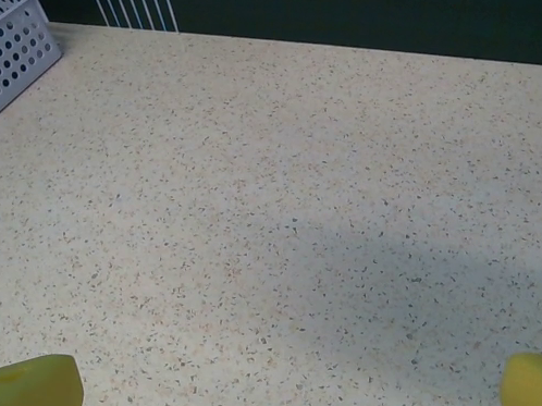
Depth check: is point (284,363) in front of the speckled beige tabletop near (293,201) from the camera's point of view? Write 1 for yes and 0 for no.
1
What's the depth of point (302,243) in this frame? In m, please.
0.342m
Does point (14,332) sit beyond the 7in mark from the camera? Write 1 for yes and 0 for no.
1
